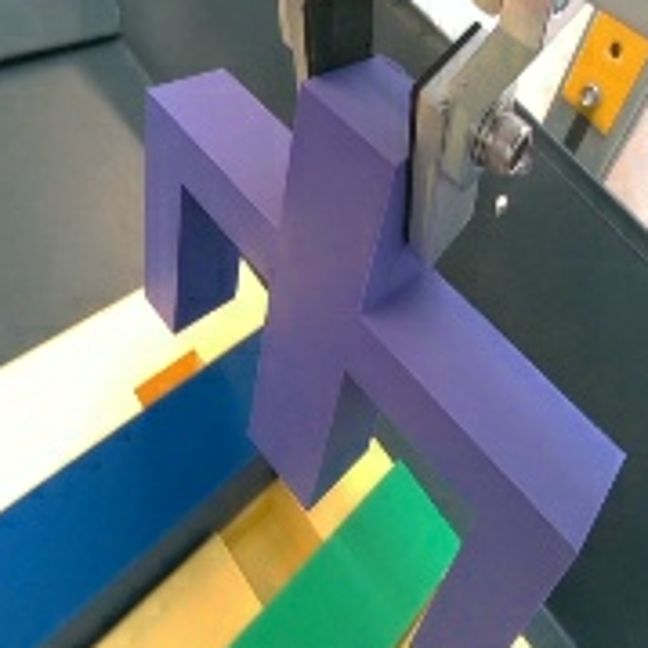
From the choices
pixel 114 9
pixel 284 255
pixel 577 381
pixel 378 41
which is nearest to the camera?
pixel 284 255

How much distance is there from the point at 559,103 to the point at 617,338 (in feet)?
0.352

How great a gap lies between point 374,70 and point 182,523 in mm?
135

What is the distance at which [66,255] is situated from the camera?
0.348 meters

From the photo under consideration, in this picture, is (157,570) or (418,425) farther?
(157,570)

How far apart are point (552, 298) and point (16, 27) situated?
0.396 metres

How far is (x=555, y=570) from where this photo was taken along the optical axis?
0.124 metres

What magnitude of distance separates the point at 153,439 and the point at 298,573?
65mm

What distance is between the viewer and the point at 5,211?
353 millimetres

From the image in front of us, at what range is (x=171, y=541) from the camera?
20.8cm

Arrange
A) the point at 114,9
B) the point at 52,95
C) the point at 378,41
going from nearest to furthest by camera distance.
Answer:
the point at 378,41 < the point at 52,95 < the point at 114,9

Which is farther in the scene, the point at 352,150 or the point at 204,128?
the point at 204,128

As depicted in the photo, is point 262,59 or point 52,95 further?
point 52,95

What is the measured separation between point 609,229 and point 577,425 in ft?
0.497

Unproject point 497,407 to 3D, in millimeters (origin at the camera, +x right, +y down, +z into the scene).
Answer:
(42, 15, 136)

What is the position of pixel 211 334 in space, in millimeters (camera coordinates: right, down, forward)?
(-54, 4, 277)

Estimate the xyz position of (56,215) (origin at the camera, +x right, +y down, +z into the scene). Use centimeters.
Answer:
(-16.8, -5.2, 36.1)

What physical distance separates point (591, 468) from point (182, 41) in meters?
0.381

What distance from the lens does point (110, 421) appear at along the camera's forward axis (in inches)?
9.59

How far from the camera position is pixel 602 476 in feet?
0.427

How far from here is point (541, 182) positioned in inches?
10.87

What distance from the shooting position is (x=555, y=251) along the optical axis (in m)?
0.277

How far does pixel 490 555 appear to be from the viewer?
0.451ft
